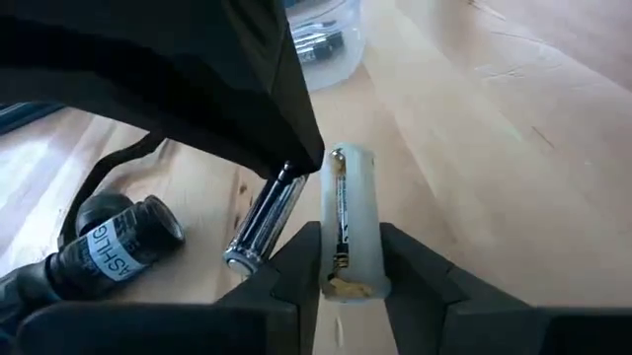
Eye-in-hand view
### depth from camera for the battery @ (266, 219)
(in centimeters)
approximately 7.4 cm

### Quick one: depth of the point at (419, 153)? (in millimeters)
approximately 127 mm

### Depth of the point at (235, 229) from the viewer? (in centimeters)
approximately 14.0 cm

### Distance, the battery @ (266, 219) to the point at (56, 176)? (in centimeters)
approximately 26.5 cm

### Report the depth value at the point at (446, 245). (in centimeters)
approximately 10.0 cm

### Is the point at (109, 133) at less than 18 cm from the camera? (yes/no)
no

